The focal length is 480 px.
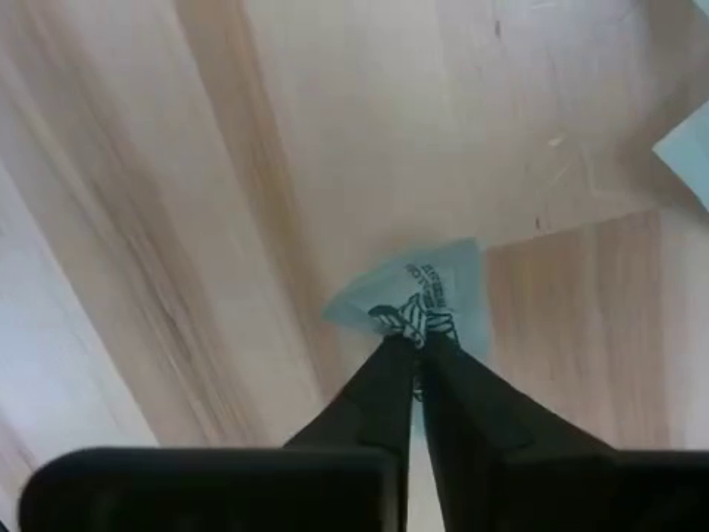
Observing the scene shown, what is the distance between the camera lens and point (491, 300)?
9.2 cm

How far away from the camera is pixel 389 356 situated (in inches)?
3.56

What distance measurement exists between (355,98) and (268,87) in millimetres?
14

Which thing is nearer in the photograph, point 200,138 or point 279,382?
point 200,138

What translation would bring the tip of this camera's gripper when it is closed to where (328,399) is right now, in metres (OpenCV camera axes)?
(-0.020, 0.009, -0.007)

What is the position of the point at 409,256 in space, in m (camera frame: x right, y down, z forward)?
(0.010, -0.002, 0.088)

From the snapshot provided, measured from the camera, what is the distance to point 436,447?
8.9 cm

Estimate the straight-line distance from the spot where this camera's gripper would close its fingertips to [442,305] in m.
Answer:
0.020

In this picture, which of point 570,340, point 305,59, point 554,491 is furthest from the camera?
point 570,340

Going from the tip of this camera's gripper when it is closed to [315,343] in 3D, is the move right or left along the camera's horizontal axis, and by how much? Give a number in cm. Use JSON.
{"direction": "left", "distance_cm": 2.2}

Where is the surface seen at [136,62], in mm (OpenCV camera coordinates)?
(-34, -31, 75)

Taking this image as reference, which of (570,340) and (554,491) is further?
(570,340)

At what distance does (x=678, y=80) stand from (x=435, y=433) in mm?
73

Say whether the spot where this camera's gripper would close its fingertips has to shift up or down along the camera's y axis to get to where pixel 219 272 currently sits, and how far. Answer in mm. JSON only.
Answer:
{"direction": "up", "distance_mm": 18}

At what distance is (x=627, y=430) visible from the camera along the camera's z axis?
0.105 m

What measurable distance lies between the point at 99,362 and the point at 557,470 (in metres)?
0.089

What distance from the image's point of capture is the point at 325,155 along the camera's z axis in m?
0.080

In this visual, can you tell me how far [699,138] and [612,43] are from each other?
2.0 centimetres

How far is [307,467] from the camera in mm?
35

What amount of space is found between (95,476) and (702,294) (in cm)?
10.4

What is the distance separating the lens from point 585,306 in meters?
0.092

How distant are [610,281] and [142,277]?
0.089 metres

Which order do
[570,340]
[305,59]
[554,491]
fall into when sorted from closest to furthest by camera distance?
[554,491]
[305,59]
[570,340]

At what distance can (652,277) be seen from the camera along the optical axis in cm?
8.9

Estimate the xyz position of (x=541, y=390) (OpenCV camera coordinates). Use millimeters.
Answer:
(40, 27, 100)

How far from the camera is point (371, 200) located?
8.4 centimetres

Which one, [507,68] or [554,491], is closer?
[554,491]
